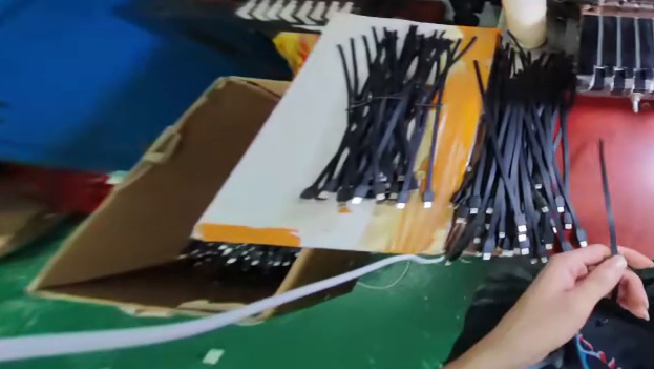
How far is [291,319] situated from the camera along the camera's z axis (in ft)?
4.640

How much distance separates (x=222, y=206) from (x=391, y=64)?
0.879ft

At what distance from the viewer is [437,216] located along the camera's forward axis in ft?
1.298

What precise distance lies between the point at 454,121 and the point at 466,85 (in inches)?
2.71

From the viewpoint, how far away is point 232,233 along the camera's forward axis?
509mm

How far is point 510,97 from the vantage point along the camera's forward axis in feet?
1.264

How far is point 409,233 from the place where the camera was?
410 millimetres

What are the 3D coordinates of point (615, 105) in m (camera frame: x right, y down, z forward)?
(0.298, -0.109, 0.320)

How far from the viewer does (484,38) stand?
0.427m

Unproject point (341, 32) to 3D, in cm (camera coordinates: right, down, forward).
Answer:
(-1.3, -27.4, 53.5)

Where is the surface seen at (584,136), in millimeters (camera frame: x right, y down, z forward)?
(249, -52, 331)

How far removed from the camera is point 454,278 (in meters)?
1.205

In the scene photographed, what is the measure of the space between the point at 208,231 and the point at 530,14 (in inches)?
18.14

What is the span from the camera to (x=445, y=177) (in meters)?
0.403

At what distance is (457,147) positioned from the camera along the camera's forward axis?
0.407 meters
